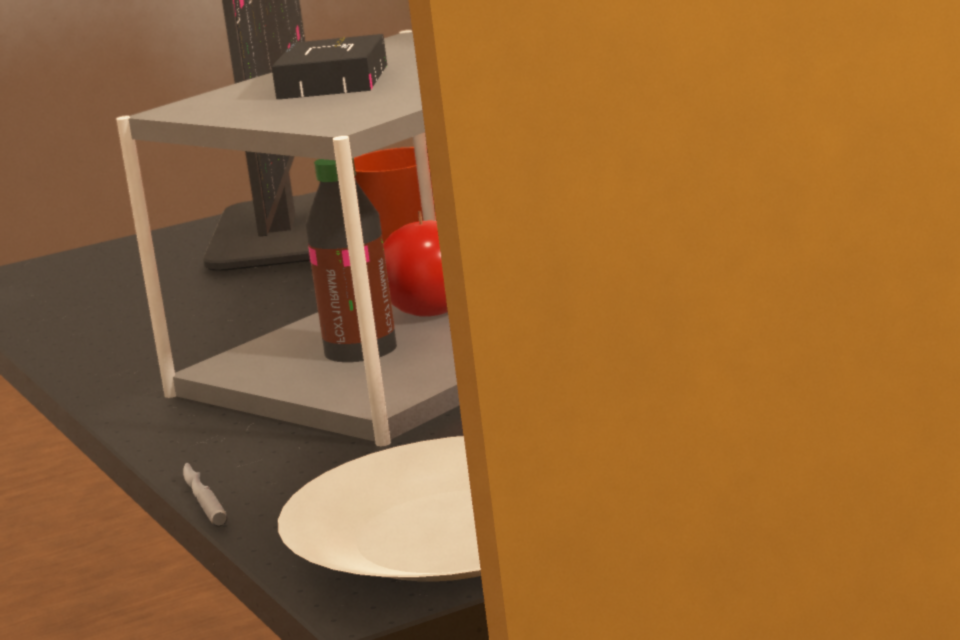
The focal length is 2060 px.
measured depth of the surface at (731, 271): 91 centimeters.
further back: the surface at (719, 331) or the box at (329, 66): The box at (329, 66).
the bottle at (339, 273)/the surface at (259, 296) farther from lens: The surface at (259, 296).
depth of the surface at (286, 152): 142 centimeters.
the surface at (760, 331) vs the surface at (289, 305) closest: The surface at (760, 331).
